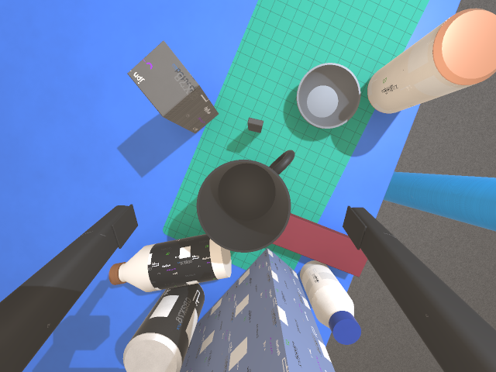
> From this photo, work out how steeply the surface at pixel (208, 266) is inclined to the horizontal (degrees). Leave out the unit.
1
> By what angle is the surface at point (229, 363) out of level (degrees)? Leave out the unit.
90
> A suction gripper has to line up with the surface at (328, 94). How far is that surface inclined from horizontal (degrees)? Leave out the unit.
0
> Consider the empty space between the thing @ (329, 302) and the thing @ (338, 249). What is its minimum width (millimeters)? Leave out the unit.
6
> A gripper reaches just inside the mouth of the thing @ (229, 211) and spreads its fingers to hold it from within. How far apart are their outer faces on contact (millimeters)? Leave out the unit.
91
